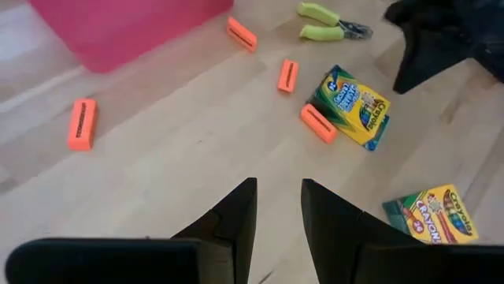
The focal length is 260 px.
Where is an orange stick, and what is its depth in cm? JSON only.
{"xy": [312, 117], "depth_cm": 35.0}
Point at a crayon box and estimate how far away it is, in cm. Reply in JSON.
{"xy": [350, 105], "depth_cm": 34.4}
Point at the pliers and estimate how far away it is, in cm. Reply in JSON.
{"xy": [342, 30], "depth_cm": 41.4}
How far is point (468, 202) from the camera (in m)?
0.370
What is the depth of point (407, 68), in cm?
31.7
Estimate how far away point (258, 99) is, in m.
0.352
